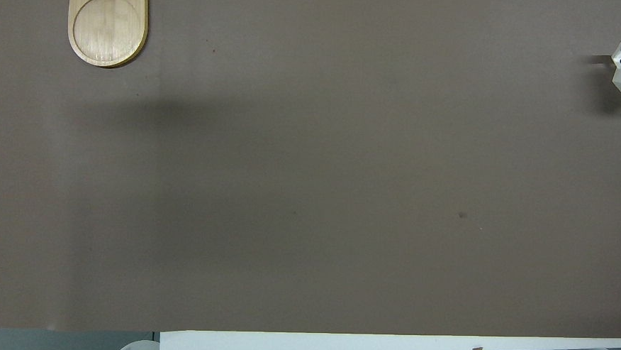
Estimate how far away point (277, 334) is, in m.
0.817
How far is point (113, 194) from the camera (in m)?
0.834
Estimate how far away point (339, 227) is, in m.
0.839
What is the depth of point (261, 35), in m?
0.864
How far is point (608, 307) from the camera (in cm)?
82.0
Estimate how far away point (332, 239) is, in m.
0.836
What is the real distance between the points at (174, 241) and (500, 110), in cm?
60.6
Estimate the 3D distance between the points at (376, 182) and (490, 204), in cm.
20.2
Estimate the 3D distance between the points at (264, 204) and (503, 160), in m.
0.425
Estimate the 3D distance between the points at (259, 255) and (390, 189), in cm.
25.4
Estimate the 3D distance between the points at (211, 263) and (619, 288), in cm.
70.1
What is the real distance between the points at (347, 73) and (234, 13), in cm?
23.4
